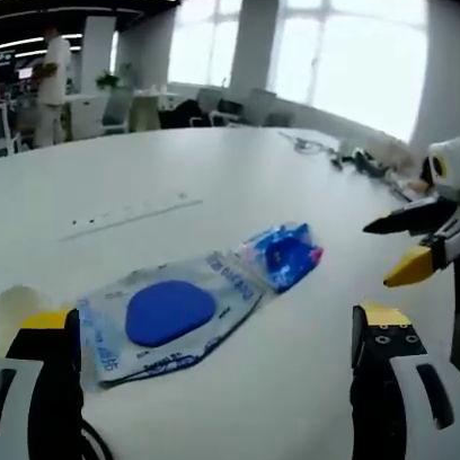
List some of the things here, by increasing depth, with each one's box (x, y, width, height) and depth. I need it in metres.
- blue white wipes package: [78, 251, 193, 131], 0.238 m
- blue plastic wrapper: [235, 223, 87, 70], 0.354 m
- office chair: [209, 88, 67, 38], 1.951 m
- office chair: [101, 88, 32, 47], 2.065 m
- office chair: [262, 112, 30, 15], 2.553 m
- office chair: [189, 88, 33, 38], 2.695 m
- green potted plant: [96, 71, 24, 19], 2.898 m

